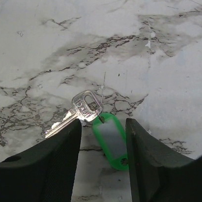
The camera sees the bright green tag at column 112, row 139 at a depth of 157 mm.
Relative to the camera, the spot at pixel column 201, row 122 is deeper than the spot at pixel column 52, row 168 by 77 mm.
The silver key at column 76, row 111 lies at roughly 161 mm from the camera.
In this image, the depth of the spot at pixel column 1, row 144 is roughly 164 mm.
From where the picture was taken, the spot at pixel column 79, row 43 is about 168 mm away.
